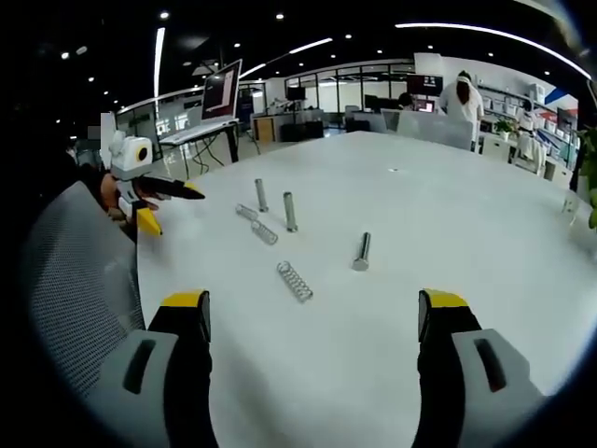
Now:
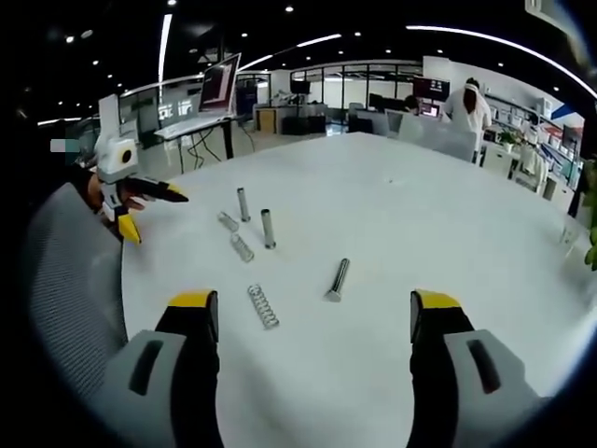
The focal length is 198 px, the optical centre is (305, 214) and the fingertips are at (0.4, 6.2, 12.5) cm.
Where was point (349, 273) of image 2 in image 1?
[371, 245]
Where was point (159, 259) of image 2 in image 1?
[179, 252]
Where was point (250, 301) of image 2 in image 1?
[280, 277]
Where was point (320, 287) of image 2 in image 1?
[346, 260]
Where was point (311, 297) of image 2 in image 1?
[340, 268]
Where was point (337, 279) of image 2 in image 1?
[363, 248]
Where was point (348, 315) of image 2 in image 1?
[371, 291]
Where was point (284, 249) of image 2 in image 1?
[305, 233]
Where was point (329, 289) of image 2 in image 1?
[356, 259]
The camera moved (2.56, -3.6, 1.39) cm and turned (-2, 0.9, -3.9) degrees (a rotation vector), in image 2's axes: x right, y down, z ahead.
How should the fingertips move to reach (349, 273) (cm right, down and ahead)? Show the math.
Match in image 1: (371, 245)
Lens distortion: small
Without the rotation = (371, 245) rotated by (2, -0.9, 3.9) degrees = (365, 242)
Parallax in y = 242 − 273 = -31 px
Pixels from centre = 242 − 214 = 28 px
Depth = (focal length × move down − pixels from centre × move ahead) ÷ parallax = (198 × (-3.6) − 28 × 1.39) ÷ (-31) = (-712.8 − 38.92) ÷ (-31) = -751.72 ÷ (-31) = 24.2 cm
Right of the camera ≈ 5.6 cm
Down from the camera ≈ 7.7 cm
From the fingertips = (right, down, depth) − fingertips = (5.6, 7.7, 24.2) − (0.4, 6.2, 12.5) = (5.2, 1.5, 11.7) cm
Between the fingers? no
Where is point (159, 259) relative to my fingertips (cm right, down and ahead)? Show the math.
Match in image 1: (179, 252)
Lens distortion: too large to triangulate
Depth ≈ 24.5 cm
Right of the camera ≈ -23.2 cm
Down from the camera ≈ 7.3 cm
From the fingertips = (right, down, depth) − fingertips = (-23.2, 7.3, 24.5) − (0.4, 6.2, 12.5) = (-23.6, 1.1, 12.0) cm
Between the fingers? no
